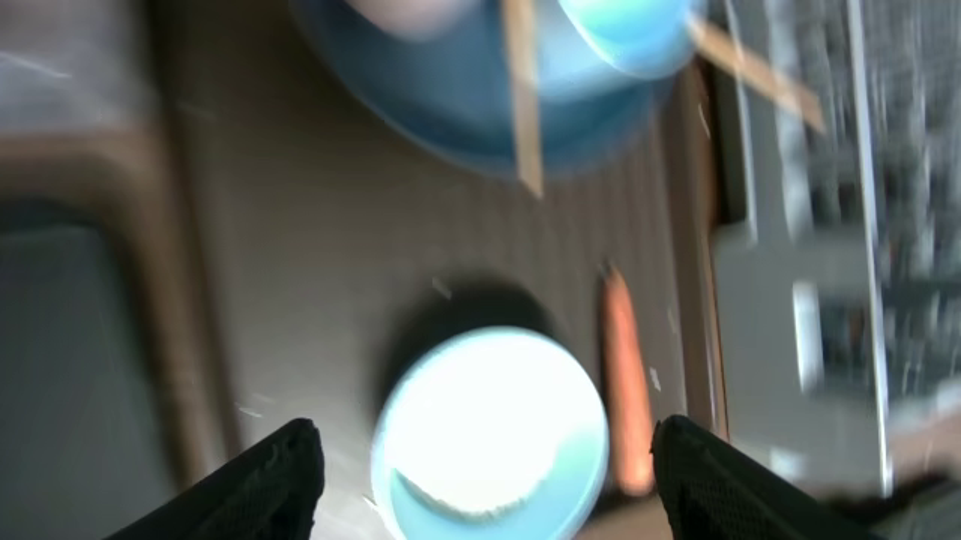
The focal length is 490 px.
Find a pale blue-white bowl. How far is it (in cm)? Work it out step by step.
Location: (548, 516)
Opposite edges: (376, 433), (607, 433)
Apparent size = 607 − 376 = 231 px
Actual size ≈ 13.8 cm
Depth = focal length × actual size / apparent size = 490 × 13.8 / 231 = 29.3 cm
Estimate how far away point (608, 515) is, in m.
0.31
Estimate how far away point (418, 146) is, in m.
0.26
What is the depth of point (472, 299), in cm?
27.7
